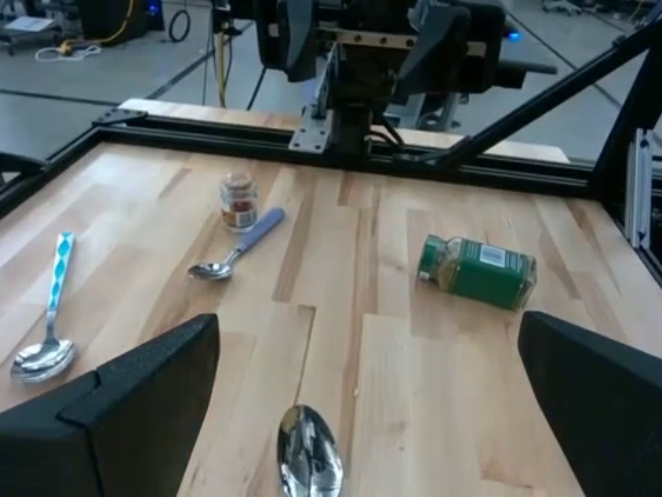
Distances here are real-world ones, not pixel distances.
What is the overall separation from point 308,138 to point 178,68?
355.0 centimetres

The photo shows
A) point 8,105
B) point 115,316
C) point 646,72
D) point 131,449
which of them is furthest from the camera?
point 8,105

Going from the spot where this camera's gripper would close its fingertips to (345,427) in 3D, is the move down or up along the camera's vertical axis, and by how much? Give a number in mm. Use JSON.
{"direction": "down", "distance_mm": 109}

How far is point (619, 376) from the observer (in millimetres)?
75

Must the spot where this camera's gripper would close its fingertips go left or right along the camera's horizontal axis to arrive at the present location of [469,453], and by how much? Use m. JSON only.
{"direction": "right", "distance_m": 0.088}

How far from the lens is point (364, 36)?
0.344 meters

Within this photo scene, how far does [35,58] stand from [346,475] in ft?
14.662

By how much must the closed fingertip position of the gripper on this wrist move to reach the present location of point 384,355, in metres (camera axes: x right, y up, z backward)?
(0.035, -0.070, -0.267)

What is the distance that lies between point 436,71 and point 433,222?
0.824 ft

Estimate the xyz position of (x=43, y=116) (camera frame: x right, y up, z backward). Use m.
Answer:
(-1.793, 0.821, -2.760)

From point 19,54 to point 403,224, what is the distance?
443.7 cm

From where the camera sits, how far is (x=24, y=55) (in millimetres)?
3674

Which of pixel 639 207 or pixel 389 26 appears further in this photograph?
pixel 639 207

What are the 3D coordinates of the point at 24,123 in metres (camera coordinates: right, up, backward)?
(-1.851, 0.753, -2.669)

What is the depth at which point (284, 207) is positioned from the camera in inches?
21.66

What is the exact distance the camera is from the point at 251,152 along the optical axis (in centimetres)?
64.3

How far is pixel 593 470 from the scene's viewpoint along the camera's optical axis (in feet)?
0.268

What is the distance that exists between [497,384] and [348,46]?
29.6cm

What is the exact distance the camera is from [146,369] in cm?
7.5

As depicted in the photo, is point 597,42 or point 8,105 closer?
point 8,105

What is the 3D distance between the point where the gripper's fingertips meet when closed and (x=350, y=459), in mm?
229

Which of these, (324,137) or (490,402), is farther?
(324,137)

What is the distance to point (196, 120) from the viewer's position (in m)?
0.695

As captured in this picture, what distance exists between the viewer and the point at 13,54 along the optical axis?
3.686 metres

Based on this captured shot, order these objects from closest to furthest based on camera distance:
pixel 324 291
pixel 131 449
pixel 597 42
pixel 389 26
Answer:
pixel 131 449 → pixel 389 26 → pixel 324 291 → pixel 597 42

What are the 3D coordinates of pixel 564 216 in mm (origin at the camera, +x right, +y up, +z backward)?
(308, 43, -587)

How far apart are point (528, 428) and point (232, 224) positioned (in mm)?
345
